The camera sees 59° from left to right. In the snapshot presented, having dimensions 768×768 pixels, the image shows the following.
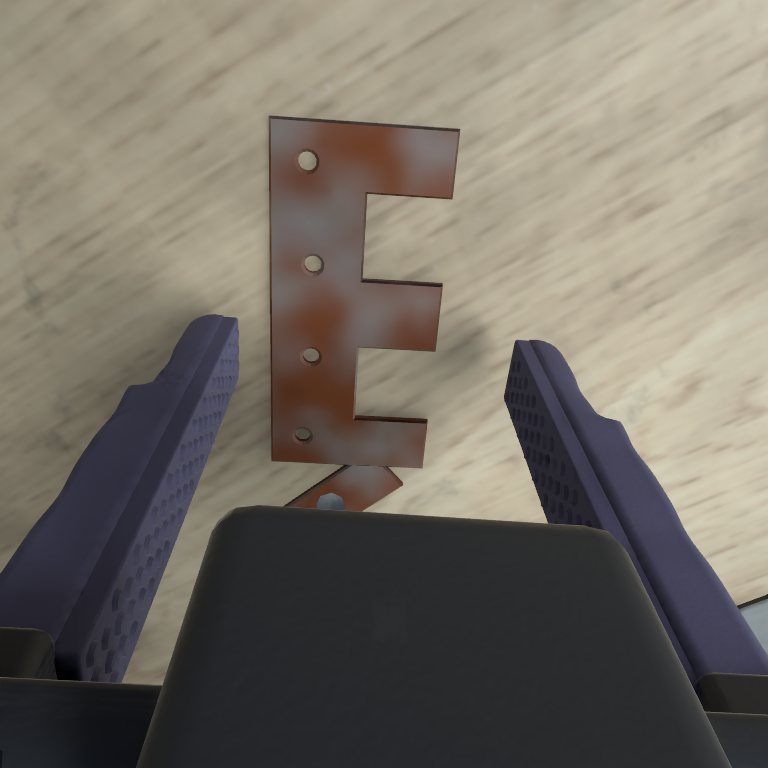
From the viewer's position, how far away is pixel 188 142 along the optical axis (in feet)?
0.550

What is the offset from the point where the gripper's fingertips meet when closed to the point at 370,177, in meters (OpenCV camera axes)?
(-0.001, -0.046, 0.002)

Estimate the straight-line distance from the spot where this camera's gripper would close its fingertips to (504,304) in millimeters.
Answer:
45

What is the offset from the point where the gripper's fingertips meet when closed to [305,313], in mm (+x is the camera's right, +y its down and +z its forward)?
(-20, -13, 18)

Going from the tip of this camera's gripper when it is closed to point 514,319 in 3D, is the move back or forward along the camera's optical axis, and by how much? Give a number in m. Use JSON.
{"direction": "forward", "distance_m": 0.023}

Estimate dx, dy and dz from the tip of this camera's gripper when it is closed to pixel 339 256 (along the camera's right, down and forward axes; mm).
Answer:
(-10, -28, 11)

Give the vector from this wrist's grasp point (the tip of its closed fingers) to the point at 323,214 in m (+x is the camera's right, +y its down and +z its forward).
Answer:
(-0.013, -0.037, 0.006)

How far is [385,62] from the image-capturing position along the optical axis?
0.160m

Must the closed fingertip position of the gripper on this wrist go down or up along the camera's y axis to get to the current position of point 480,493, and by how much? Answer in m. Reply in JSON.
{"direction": "down", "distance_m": 0.042}

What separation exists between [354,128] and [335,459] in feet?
0.316

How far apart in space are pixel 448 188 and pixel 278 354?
0.065 m

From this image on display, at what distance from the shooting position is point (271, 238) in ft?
0.580

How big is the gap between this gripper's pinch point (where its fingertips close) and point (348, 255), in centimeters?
3.1

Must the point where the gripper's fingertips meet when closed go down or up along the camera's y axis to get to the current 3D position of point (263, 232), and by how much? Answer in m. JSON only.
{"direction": "up", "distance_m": 0.034}

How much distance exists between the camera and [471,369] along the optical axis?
19.9cm

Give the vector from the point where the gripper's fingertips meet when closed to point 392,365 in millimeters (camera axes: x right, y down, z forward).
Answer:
(5, 1, 29)

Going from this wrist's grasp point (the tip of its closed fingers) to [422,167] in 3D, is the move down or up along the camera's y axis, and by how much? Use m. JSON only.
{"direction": "up", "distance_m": 0.048}

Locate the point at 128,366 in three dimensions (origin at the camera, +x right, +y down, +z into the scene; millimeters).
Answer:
(-75, -5, 196)

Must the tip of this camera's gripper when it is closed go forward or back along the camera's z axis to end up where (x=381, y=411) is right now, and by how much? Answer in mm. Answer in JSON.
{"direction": "forward", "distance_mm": 36}

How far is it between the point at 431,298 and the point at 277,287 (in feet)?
0.138
